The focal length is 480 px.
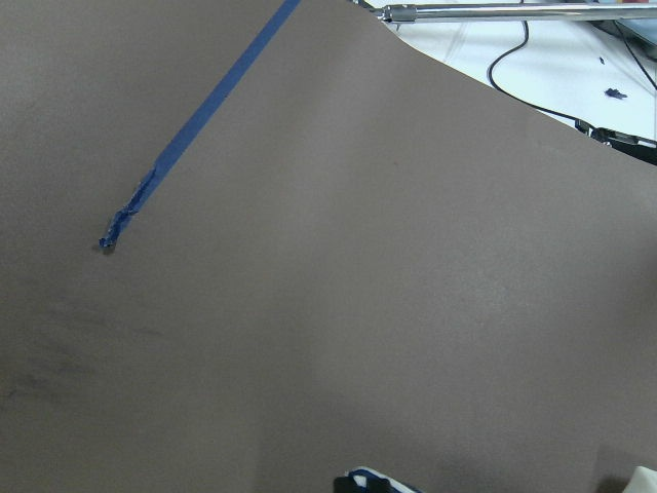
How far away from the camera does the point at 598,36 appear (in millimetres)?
650

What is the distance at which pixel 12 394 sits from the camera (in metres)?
0.202

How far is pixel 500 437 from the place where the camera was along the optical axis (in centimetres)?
24.5

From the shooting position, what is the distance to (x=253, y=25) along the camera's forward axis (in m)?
0.342

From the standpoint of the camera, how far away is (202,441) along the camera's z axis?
8.33 inches

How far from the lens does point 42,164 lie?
0.833ft

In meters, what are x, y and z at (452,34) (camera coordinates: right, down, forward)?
(0.146, -0.255, 0.566)

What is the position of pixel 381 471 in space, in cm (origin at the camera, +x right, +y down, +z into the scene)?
(2.5, 10.4, 22.4)

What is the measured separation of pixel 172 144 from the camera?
279 mm

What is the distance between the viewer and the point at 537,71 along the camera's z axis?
579mm

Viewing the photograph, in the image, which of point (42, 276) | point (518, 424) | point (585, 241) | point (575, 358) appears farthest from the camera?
point (585, 241)

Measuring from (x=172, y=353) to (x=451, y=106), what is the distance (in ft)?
0.850

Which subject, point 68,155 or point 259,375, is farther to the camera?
point 68,155

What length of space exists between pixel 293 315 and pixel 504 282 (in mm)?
133

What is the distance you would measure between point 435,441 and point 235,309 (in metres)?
0.119

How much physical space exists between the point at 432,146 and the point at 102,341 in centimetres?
23.6

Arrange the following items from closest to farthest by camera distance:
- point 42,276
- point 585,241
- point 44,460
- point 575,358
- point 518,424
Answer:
point 44,460, point 42,276, point 518,424, point 575,358, point 585,241

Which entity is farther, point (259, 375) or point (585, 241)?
point (585, 241)

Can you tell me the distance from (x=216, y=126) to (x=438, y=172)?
147 millimetres

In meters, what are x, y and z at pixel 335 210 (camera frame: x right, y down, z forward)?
(0.004, -0.024, 0.286)

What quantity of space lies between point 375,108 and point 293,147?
0.238 ft

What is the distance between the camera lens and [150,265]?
24.3 cm

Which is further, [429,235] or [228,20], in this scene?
[228,20]
